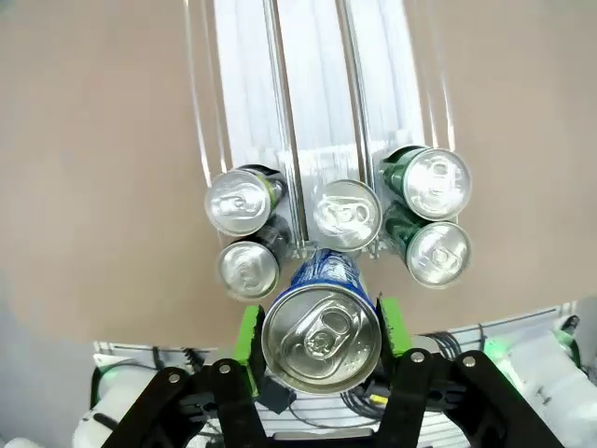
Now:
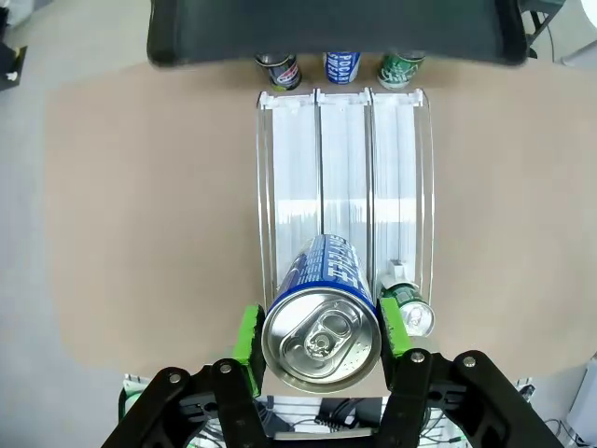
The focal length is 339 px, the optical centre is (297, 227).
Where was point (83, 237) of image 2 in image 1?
[18, 177]
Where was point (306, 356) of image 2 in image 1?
moved
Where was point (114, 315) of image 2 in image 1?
[56, 265]
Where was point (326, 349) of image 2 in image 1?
moved
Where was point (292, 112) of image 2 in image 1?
out of view
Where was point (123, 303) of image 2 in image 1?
[63, 248]
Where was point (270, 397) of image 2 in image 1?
hidden
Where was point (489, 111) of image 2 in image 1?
out of view
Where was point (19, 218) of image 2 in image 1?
out of view
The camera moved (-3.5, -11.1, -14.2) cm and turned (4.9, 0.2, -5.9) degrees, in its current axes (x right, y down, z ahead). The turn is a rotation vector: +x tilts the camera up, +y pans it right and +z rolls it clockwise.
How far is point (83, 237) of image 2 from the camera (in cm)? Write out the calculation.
Same point in image 1: (18, 177)
Lens distortion: too large to triangulate
Depth ≈ 56.0 cm
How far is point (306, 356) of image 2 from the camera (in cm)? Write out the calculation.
Same point in image 1: it moved, so can't triangulate
Depth ≈ 13.2 cm
